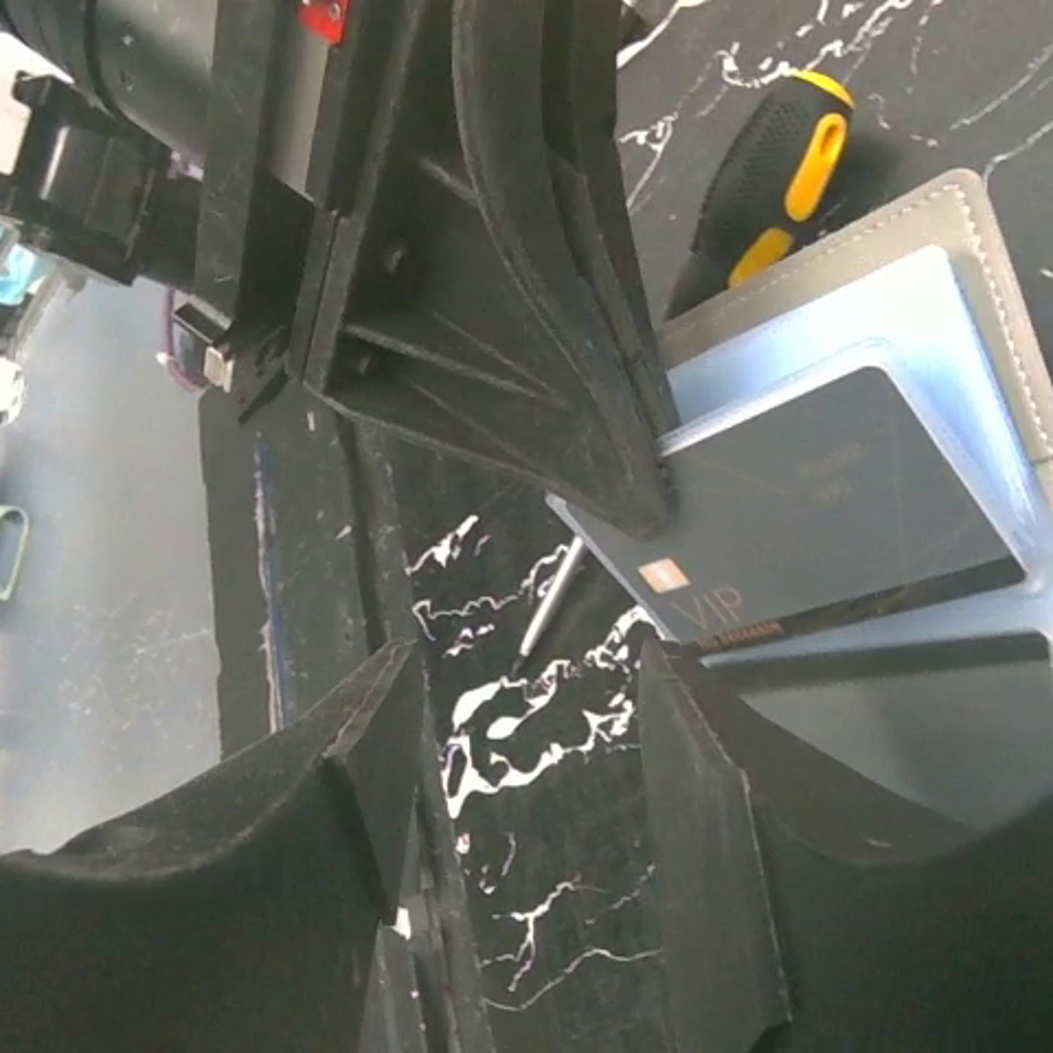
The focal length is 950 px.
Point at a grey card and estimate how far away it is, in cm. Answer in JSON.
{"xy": [832, 531], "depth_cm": 19.1}
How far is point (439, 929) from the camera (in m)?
0.33
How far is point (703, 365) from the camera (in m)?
0.21
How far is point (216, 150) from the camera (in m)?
0.15
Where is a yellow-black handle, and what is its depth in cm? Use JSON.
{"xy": [762, 209], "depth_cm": 25.8}
